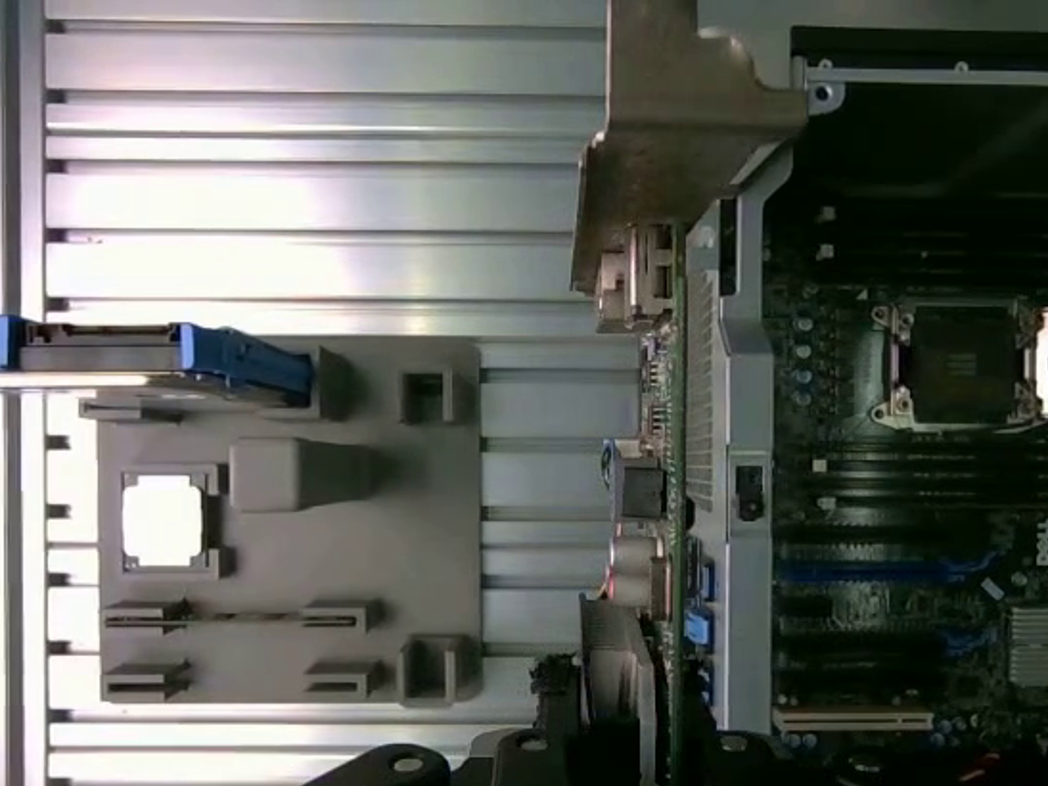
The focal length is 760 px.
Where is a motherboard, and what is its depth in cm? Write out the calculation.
Pixel: (985, 439)
Edges: (979, 204), (979, 744)
Apparent size = 744 - 204 = 540 px
Physical size ≈ 30.5 cm
Depth = focal length × physical size / apparent size = 760 × 30.5 / 540 = 42.9 cm
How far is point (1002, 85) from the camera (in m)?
0.273
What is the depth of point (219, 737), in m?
0.439
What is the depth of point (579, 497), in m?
0.437
